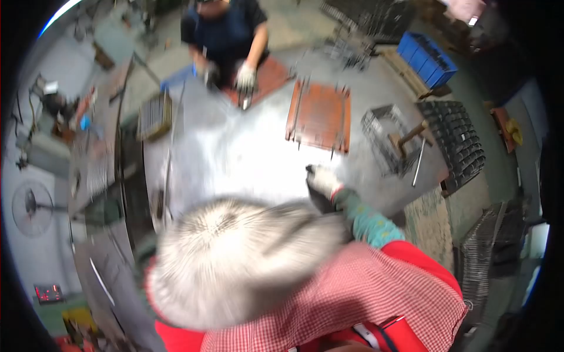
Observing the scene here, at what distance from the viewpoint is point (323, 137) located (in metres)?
0.644

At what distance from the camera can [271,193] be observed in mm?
615

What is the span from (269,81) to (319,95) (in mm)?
226

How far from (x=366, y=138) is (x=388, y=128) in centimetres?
11.8

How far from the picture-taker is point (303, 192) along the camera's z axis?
60.9 cm

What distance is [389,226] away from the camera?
1.124ft

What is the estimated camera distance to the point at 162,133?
2.239ft

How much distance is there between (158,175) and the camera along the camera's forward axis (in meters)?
0.662

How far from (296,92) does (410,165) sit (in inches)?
22.30

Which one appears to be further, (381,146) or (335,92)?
(335,92)

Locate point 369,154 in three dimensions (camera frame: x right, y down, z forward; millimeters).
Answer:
(357, -95, 634)

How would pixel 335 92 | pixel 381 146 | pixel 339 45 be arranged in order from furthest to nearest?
pixel 339 45 → pixel 335 92 → pixel 381 146

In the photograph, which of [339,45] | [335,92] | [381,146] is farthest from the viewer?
[339,45]

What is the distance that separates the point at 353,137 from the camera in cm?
64.7

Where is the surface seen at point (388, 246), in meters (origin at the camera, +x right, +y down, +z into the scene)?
(0.215, 0.132, 0.284)

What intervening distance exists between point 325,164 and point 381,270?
476 mm

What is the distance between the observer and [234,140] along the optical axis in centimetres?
66.8

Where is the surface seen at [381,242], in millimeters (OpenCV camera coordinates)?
(218, 135, 319)

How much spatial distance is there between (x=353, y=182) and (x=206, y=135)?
1.974 feet

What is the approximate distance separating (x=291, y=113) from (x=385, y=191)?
47.3 centimetres

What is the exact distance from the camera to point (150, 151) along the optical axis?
683mm

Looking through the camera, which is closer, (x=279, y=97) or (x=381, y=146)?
(x=381, y=146)
